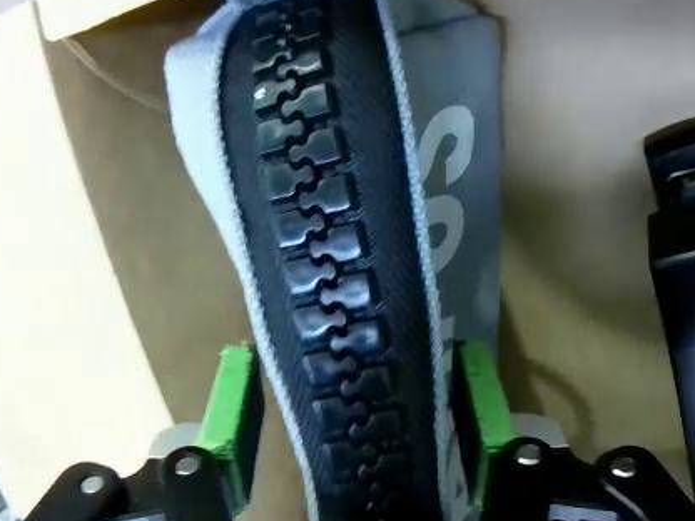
what's the real distance the spot at (2, 119) to the spot at (283, 167)
No need to be exact. Don't use digits. -> ten centimetres
how far away is the spot at (510, 369) from the camera in this shot
No need to be exact. Don't use digits. -> twenty-one centimetres
Length of the straight line joining the spot at (318, 426) and the spot at (371, 257)? No need to be exact. Don't use digits. -> four centimetres
Depth-wise, which is further back, the spot at (470, 92) or the spot at (283, 167)? -> the spot at (470, 92)
Camera distance of the spot at (371, 257)? No need to be exact. Don't use digits. -> eleven centimetres
